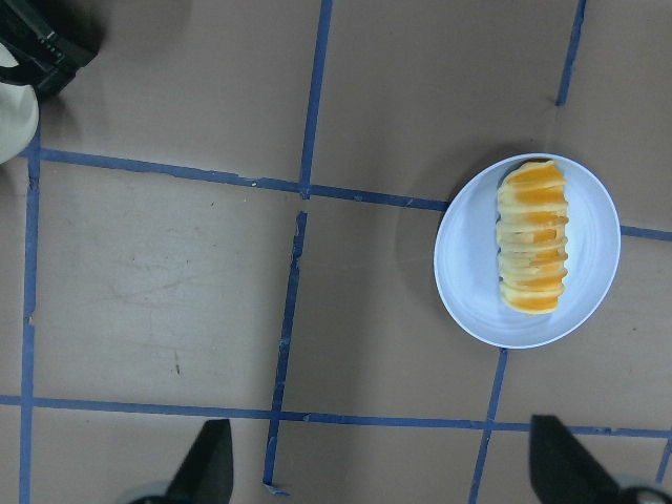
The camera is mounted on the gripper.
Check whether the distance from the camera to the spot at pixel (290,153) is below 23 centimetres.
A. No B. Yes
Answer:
A
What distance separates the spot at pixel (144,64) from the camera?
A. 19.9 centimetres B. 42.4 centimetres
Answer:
B
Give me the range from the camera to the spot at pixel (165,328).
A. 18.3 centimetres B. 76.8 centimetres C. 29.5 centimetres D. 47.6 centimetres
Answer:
D
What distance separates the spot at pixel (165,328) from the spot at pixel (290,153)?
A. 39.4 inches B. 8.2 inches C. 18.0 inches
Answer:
B
